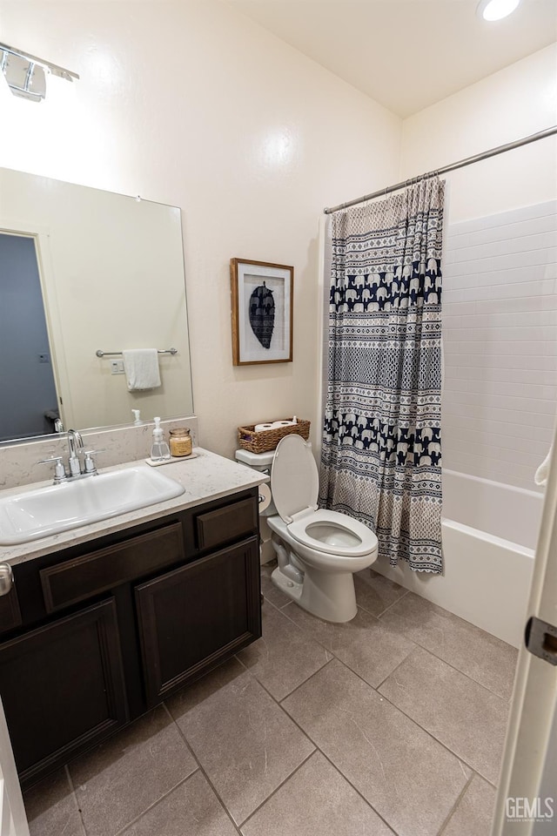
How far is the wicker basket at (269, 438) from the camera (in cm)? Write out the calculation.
Endpoints: (237, 442), (310, 430)
Physical span ≈ 39.9 cm
Apparent span = √((310 − 237)² + (442 − 430)²) = 74 px
Focal length ≈ 370 px
Distance from the camera = focal length × physical span ÷ apparent span = 370 × 39.9 ÷ 74 = 199.5 cm
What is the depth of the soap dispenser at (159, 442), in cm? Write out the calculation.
Endpoints: (159, 417), (159, 461)
Physical span ≈ 19.7 cm
Apparent span = 461 − 417 = 44 px
Distance from the camera = focal length × physical span ÷ apparent span = 370 × 19.7 ÷ 44 = 165.7 cm
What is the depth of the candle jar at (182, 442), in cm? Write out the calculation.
Endpoints: (180, 427), (180, 457)
Physical span ≈ 13.8 cm
Apparent span = 457 − 427 = 30 px
Distance from the camera = focal length × physical span ÷ apparent span = 370 × 13.8 ÷ 30 = 170.2 cm
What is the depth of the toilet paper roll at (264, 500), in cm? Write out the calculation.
Endpoints: (262, 483), (262, 513)
Physical span ≈ 14.0 cm
Apparent span = 513 − 483 = 30 px
Distance from the camera = focal length × physical span ÷ apparent span = 370 × 14.0 ÷ 30 = 172.7 cm
